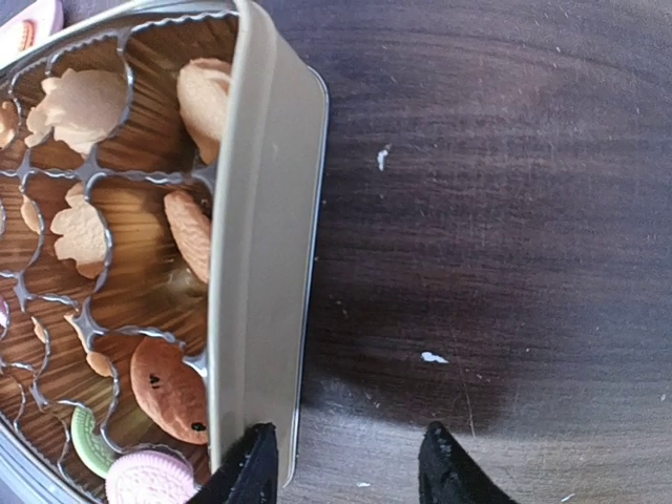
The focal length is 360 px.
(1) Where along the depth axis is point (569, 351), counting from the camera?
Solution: 10.1 centimetres
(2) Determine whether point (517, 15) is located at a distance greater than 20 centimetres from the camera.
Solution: nope
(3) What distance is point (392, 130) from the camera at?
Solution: 10.9 centimetres
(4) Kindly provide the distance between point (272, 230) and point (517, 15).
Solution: 10.9 centimetres
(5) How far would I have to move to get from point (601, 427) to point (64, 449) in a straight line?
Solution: 20.8 centimetres
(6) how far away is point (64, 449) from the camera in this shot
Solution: 9.5 centimetres
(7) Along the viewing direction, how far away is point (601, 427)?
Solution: 9.8 centimetres
